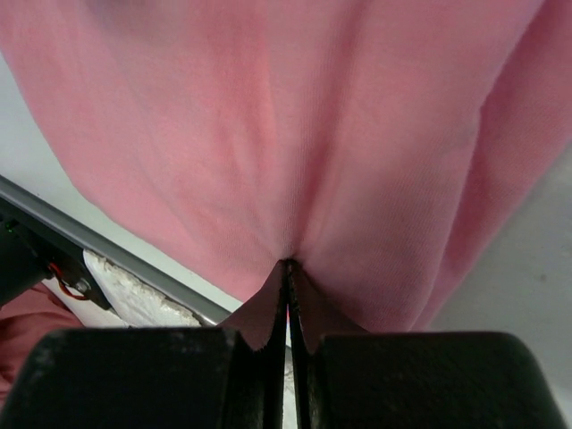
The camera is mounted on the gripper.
[INFO] the surface at x=307, y=325 vs the surface at x=277, y=142 closest: The surface at x=307, y=325
[INFO] farther one between the surface at x=271, y=213 and the surface at x=256, y=61: The surface at x=271, y=213
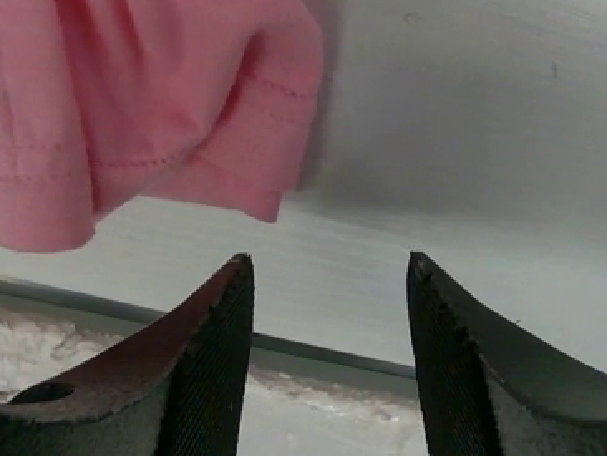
[INFO] the surface at x=196, y=237 vs the surface at x=199, y=166 closest: The surface at x=199, y=166
[INFO] farther one between the surface at x=120, y=181 and the surface at x=264, y=433: The surface at x=264, y=433
